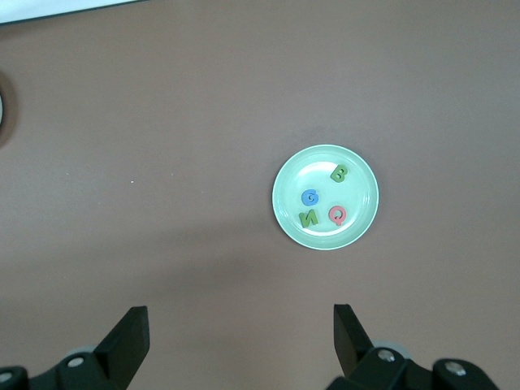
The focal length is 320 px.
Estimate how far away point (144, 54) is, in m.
0.609
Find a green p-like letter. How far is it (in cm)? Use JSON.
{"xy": [338, 175], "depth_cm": 60.1}
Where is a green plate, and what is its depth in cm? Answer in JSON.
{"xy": [326, 192], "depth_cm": 60.7}
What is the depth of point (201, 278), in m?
0.633
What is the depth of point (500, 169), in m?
0.592
